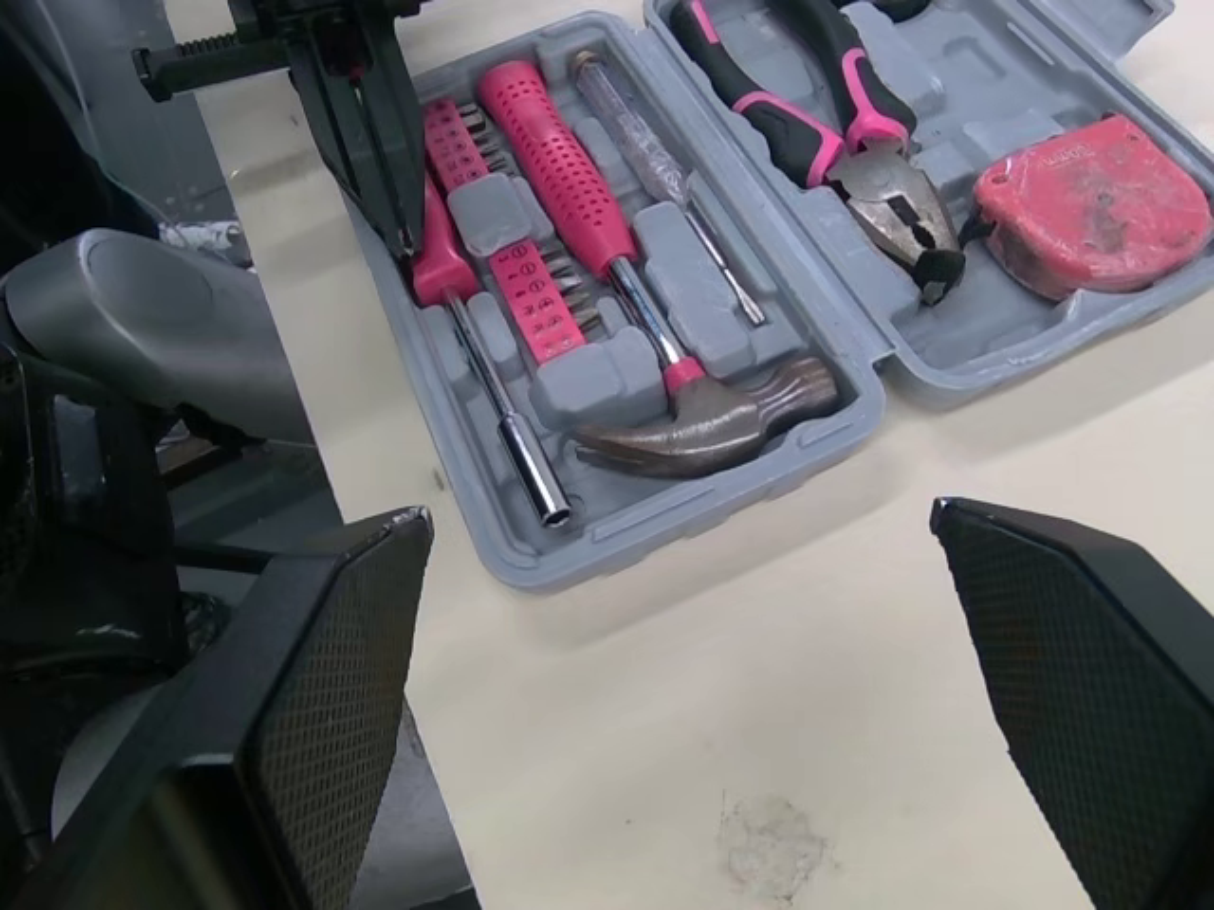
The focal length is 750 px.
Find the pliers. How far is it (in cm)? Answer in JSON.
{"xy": [892, 198], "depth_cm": 23.4}
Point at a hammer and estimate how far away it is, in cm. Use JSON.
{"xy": [723, 427], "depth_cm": 20.6}
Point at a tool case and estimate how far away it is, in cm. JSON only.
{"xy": [996, 76], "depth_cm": 26.7}
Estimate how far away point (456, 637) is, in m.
0.212
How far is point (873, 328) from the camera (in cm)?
21.6
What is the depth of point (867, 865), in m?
0.179
